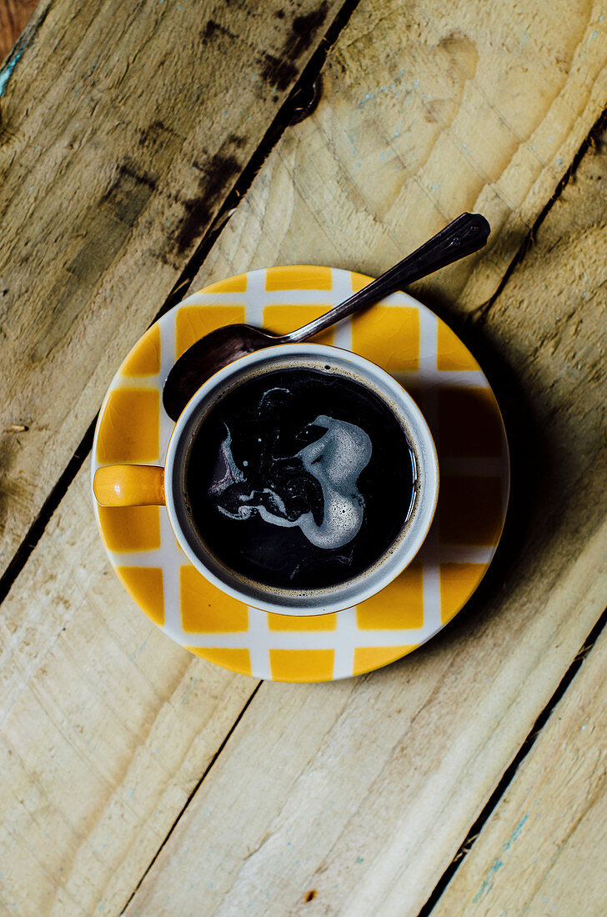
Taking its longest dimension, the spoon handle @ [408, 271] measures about 8.4 cm.
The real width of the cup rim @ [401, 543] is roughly 8.9 cm.
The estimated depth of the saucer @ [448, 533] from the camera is 31.6 cm.
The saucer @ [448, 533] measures 15.0 cm across.
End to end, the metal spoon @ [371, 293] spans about 13.2 cm.
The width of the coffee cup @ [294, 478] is 8.8 cm.
